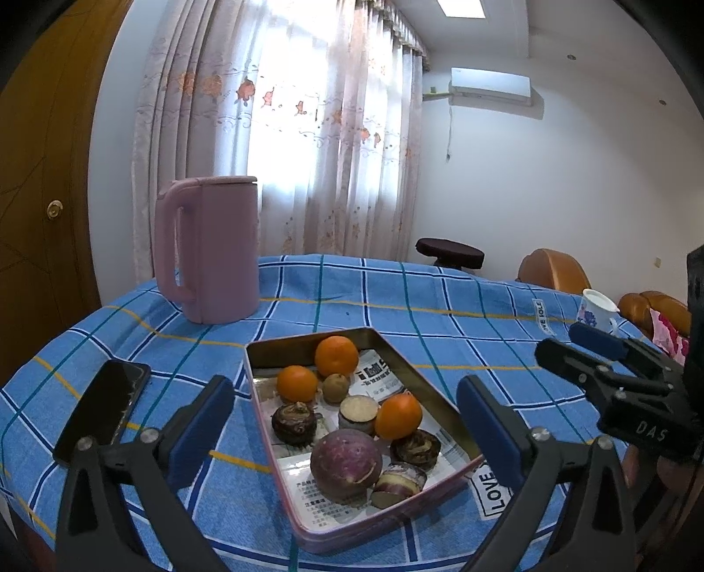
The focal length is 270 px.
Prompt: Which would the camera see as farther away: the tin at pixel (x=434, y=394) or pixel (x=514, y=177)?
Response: Looks like pixel (x=514, y=177).

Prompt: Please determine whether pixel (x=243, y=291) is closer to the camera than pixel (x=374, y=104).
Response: Yes

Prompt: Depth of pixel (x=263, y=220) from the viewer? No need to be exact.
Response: Roughly 4 ft from the viewpoint.

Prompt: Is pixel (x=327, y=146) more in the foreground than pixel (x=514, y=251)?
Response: Yes

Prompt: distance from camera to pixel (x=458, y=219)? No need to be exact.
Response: The depth is 8 ft.

